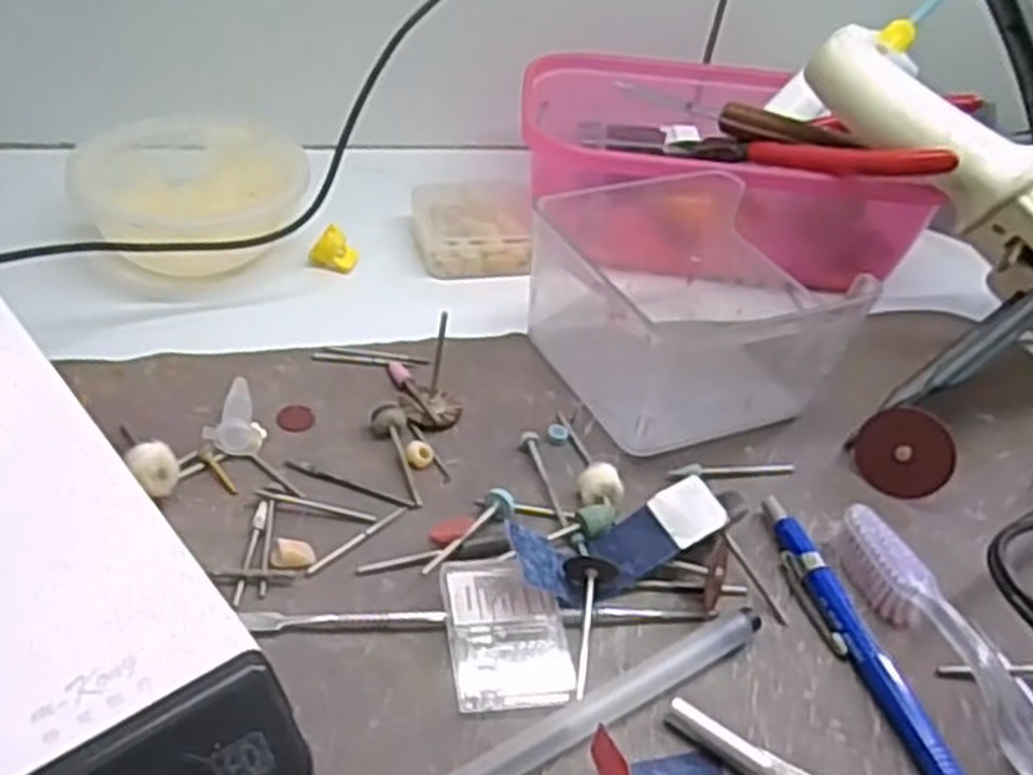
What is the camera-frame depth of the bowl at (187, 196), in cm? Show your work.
Edge pixels: (65, 187), (309, 187)
Physical size parallel to the image plane ≈ 11.0 cm
Size in pixels = 309 − 65 = 244 px
Focal length ≈ 960 px
Depth = focal length × physical size / size in pixels = 960 × 11.0 / 244 = 43.3 cm
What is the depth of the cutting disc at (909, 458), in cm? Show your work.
Edge pixels: (849, 449), (956, 448)
Physical size parallel to the image plane ≈ 3.8 cm
Size in pixels = √((956 − 849)² + (449 − 448)²) = 107 px
Depth = focal length × physical size / size in pixels = 960 × 3.8 / 107 = 34.1 cm
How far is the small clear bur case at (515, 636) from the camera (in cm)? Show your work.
Edge pixels: (503, 559), (503, 711)
Physical size parallel to the image plane ≈ 4.5 cm
Size in pixels = 711 − 559 = 152 px
Depth = focal length × physical size / size in pixels = 960 × 4.5 / 152 = 28.4 cm
